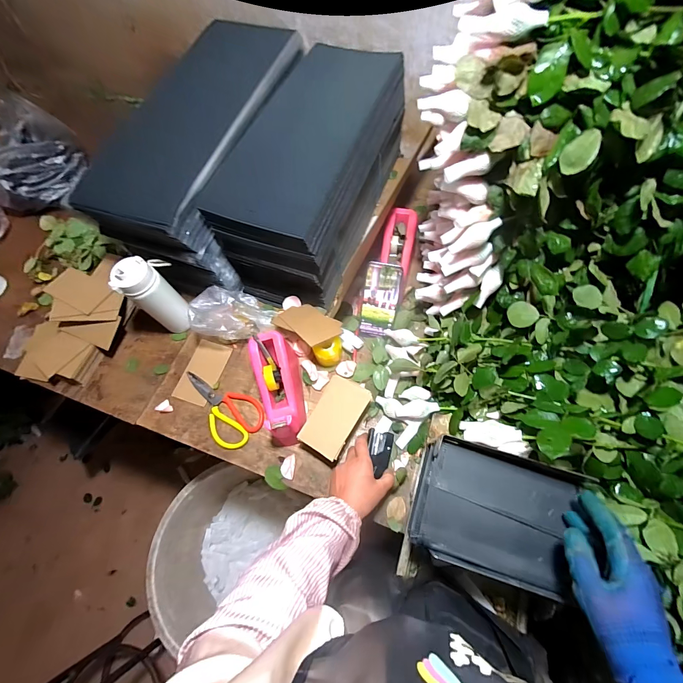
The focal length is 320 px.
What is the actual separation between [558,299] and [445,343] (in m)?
0.22

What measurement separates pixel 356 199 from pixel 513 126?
0.34m

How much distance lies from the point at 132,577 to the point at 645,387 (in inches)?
72.80

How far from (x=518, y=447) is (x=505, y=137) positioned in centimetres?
44.3

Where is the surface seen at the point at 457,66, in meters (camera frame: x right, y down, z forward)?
(0.149, -0.349, 0.424)

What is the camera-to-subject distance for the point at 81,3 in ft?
3.11

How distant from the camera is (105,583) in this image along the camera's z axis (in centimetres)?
134.2

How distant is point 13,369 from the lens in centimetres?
76.1

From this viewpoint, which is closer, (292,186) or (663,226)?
(663,226)

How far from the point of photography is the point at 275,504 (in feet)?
3.79

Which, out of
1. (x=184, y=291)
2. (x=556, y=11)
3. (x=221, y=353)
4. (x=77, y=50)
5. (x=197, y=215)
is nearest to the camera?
(x=556, y=11)

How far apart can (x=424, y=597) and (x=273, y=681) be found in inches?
9.41

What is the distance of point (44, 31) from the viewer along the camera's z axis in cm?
106.7

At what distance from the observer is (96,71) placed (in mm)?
1144

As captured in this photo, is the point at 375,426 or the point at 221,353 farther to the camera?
the point at 221,353

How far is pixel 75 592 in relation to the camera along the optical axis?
1.31m

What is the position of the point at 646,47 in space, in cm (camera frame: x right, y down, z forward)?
(38.3, -36.7, 40.9)

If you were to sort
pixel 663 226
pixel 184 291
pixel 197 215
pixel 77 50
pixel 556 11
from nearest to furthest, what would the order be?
1. pixel 556 11
2. pixel 663 226
3. pixel 197 215
4. pixel 184 291
5. pixel 77 50

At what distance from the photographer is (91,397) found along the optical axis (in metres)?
0.72

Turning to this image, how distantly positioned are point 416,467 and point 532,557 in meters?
0.23

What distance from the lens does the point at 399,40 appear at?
0.75 m

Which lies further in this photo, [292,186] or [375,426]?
[292,186]

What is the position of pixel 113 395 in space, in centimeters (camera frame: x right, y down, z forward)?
(-49.8, 12.0, 72.4)
